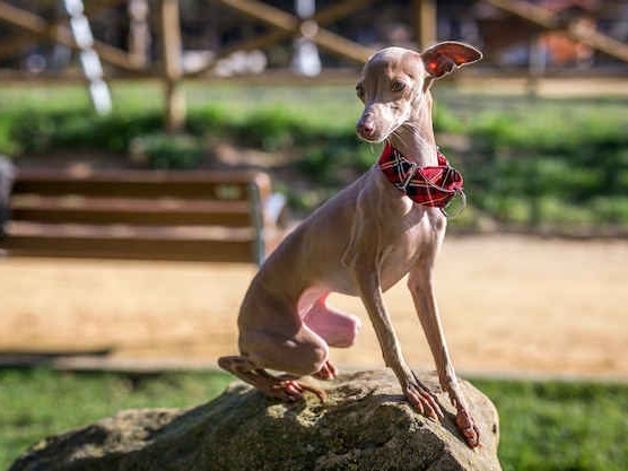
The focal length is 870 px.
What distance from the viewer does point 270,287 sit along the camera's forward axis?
9.45 ft

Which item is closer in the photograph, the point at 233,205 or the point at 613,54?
the point at 233,205

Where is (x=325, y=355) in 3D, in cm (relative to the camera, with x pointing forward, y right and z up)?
(280, 4, -38)

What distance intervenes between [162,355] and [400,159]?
151 inches

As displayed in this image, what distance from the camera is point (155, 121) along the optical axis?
41.0ft

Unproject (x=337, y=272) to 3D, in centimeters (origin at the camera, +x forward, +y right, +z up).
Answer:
(270, 7, -12)

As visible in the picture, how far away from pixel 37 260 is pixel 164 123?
423cm

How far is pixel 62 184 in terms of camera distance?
257 inches

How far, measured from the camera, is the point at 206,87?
684 inches

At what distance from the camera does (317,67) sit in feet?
62.9

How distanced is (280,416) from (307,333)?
28 cm

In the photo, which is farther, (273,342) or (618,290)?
(618,290)

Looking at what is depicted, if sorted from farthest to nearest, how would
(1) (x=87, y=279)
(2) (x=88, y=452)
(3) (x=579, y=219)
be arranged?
(3) (x=579, y=219), (1) (x=87, y=279), (2) (x=88, y=452)

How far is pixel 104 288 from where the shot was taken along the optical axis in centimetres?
765

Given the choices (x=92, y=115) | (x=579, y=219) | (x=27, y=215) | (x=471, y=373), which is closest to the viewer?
(x=471, y=373)

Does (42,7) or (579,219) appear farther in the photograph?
(42,7)

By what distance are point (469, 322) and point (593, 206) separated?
4.21 meters

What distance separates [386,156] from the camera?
102 inches

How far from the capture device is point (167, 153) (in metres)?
11.5

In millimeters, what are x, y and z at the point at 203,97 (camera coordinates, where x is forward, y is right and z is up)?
(15671, -1986, 2484)

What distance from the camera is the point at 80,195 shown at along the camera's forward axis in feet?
21.5

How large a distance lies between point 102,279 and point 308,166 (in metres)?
4.04

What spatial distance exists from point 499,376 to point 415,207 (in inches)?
115
